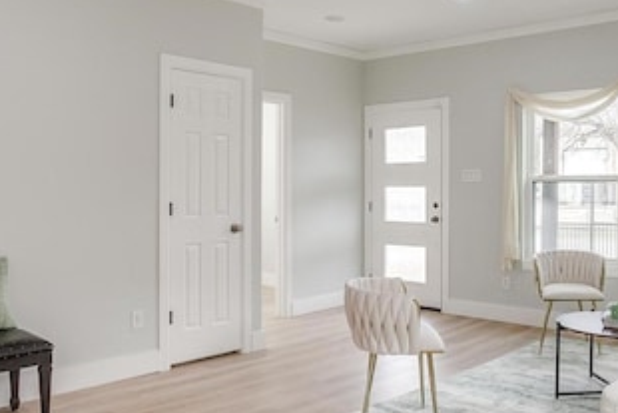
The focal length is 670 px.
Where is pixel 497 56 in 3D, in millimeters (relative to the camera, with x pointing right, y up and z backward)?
(1803, 1425, -6248)

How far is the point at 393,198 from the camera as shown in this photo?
7188mm

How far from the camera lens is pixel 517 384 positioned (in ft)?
13.8

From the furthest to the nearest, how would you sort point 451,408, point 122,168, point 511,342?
point 511,342 → point 122,168 → point 451,408

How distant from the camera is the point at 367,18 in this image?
5.89 metres

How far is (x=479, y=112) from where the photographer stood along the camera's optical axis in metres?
6.39

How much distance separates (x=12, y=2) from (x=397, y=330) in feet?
9.52

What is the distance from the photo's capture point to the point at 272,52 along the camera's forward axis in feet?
21.4

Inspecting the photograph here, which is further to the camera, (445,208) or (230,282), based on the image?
(445,208)

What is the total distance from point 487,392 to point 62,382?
8.64 feet

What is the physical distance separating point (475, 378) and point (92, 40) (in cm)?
331

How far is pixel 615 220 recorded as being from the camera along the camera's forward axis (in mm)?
5535

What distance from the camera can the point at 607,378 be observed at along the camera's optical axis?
14.0 ft

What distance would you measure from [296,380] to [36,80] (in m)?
2.48

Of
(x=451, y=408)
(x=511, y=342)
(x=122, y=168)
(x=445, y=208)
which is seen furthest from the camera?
(x=445, y=208)

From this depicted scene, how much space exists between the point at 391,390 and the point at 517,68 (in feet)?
11.2

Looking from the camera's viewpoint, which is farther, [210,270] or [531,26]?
[531,26]

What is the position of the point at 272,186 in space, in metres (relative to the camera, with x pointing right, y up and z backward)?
(-0.45, 0.25, -8.53)

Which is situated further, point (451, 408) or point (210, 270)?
point (210, 270)

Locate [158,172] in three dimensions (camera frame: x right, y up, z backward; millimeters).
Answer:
(-1028, 234, -4715)

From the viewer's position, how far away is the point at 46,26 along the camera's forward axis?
4180 mm

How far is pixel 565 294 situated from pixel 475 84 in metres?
2.44

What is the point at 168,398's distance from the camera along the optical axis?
13.6 ft
